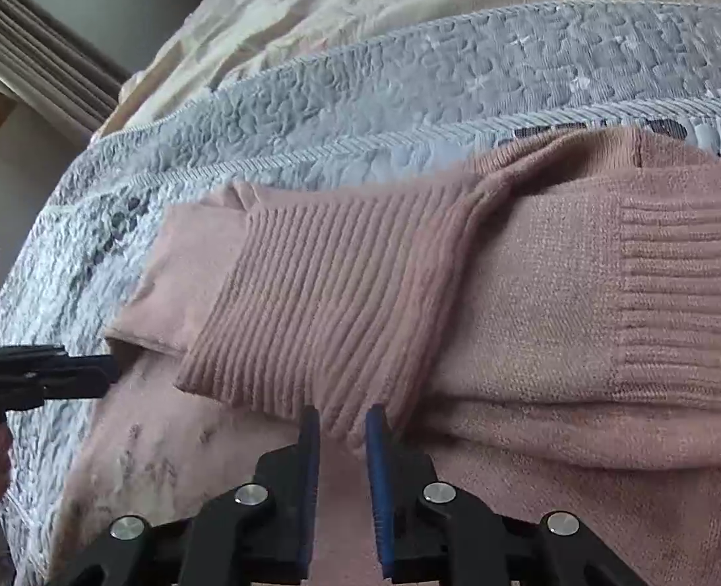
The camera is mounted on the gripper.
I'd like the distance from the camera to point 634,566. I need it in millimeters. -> Its depth is about 91 mm.
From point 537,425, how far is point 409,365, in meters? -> They're about 0.06 m apart.
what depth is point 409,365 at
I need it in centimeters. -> Maybe 17 cm.
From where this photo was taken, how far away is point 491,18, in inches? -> It's about 12 in away.
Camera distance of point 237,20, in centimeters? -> It's 66 cm away.
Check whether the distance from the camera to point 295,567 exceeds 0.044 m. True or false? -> true
